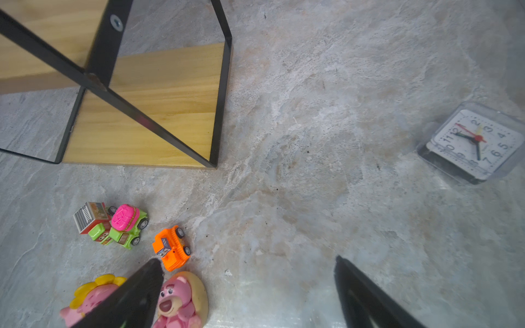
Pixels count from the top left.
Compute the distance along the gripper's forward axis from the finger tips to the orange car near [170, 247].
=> Roughly 9 centimeters ahead of the tips.
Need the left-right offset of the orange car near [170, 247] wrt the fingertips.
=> That's 9 centimeters left.
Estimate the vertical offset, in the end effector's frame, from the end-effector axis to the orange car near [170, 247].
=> Go 9 centimeters down.
